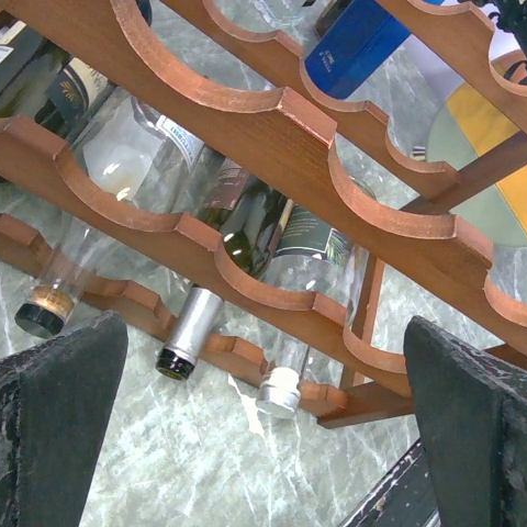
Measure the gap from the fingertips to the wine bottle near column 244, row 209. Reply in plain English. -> Approximately 0.251 meters.
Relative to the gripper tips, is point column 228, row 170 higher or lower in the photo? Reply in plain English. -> In the photo, point column 228, row 170 appears higher than the gripper tips.
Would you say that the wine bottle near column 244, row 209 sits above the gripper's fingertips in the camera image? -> Yes.
